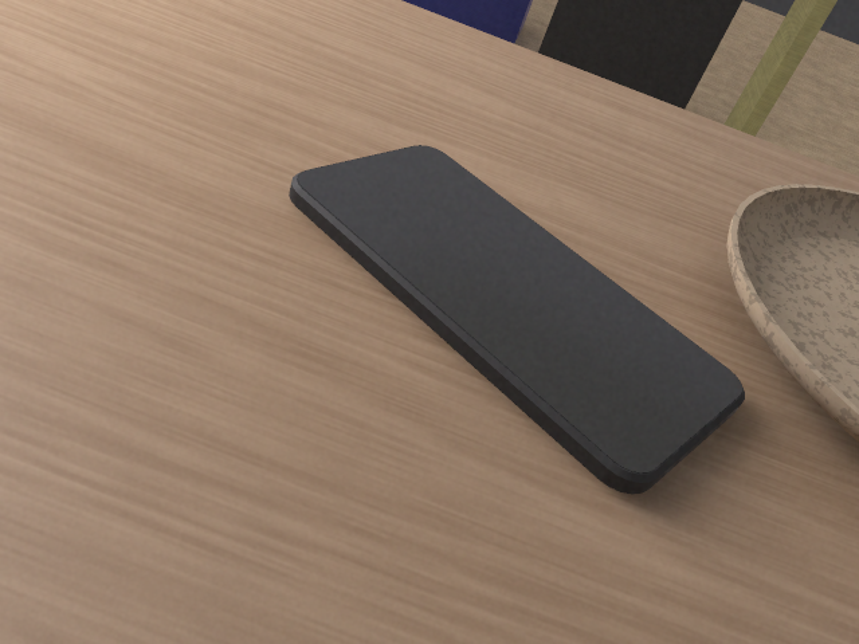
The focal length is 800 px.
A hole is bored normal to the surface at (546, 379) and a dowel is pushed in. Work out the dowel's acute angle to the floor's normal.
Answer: 0 deg.
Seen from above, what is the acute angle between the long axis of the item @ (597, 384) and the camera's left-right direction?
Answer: 45 deg.
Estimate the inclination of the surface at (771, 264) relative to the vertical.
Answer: 90 deg.
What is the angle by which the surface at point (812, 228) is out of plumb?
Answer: 64 deg.
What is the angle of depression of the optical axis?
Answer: 38 deg.
